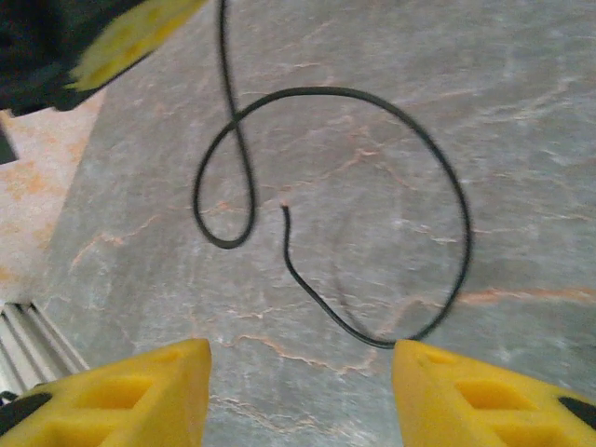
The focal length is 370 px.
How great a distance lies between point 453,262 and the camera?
0.575ft

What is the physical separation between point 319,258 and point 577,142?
0.457ft

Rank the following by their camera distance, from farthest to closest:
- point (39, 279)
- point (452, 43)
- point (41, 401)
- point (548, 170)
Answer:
point (39, 279) → point (452, 43) → point (548, 170) → point (41, 401)

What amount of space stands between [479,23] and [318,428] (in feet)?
0.780

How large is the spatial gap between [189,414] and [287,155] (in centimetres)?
20.5

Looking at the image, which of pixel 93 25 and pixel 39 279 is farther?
pixel 39 279

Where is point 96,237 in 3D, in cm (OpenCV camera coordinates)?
(-23.4, 1.9, 41.2)

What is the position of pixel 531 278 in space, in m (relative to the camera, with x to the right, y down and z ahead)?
(0.098, 0.025, 0.155)

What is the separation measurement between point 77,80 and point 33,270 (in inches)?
23.46

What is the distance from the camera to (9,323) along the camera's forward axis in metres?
0.501

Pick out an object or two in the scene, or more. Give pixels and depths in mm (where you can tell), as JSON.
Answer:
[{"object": "cable", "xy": [326, 90]}, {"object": "grey marbled desk", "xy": [540, 84], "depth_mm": 172}]

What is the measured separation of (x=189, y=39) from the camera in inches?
15.71

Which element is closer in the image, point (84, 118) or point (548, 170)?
point (548, 170)

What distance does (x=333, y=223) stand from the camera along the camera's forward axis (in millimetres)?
222

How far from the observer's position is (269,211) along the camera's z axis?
10.14 inches

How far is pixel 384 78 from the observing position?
0.227 metres

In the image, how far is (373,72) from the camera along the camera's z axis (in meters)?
0.234

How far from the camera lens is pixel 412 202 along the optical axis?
0.643ft
